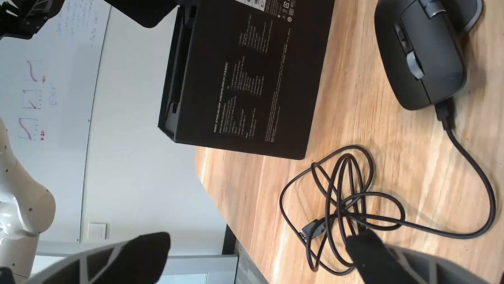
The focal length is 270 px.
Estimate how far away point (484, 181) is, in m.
0.145
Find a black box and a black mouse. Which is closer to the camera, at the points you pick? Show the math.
Black box: pixel (246, 59), depth ≈ 27.7 cm
Black mouse: pixel (420, 52), depth ≈ 16.7 cm
Compare the depths: 16.7 < 27.7
Closer: black mouse
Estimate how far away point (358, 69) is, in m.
0.265
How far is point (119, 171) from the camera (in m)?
1.935
